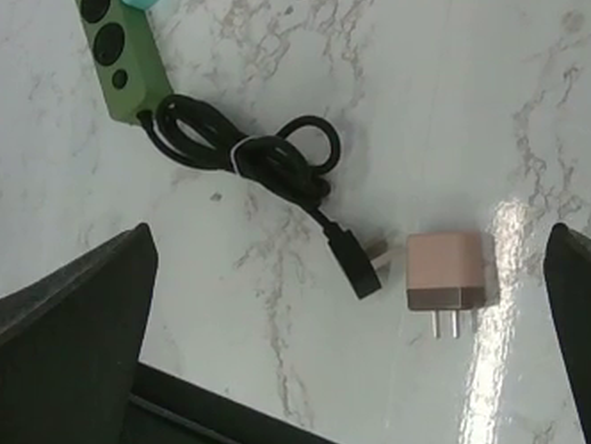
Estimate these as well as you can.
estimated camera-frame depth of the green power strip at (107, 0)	22.8 in
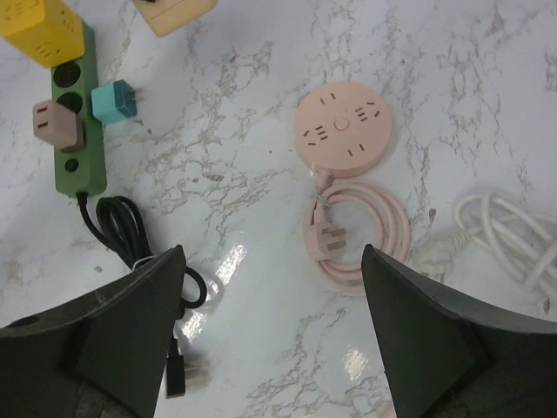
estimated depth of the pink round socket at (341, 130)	13.8 in
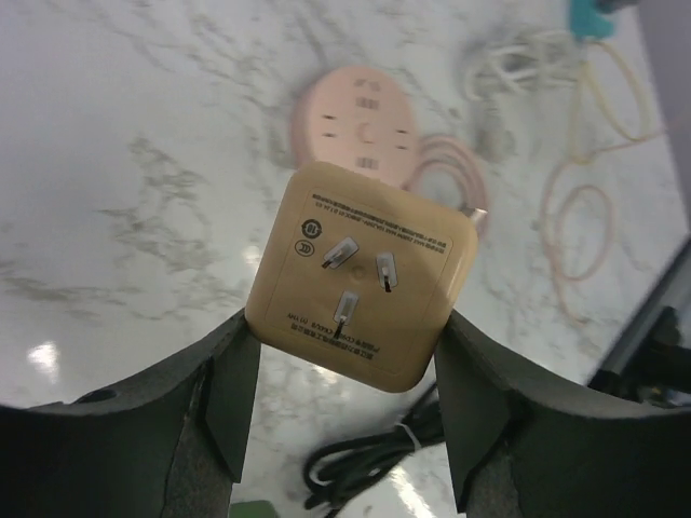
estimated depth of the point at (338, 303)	4.7 in
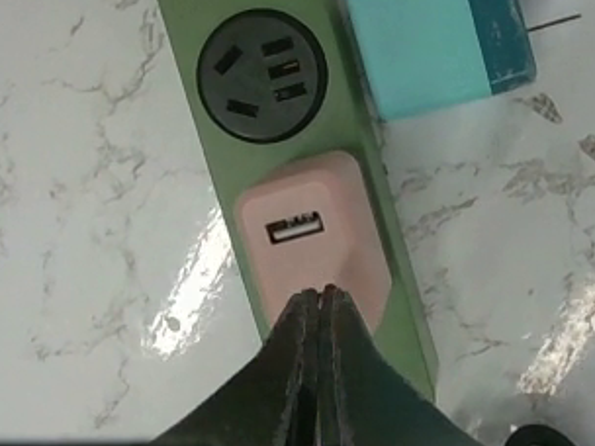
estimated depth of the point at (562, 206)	9.1 in
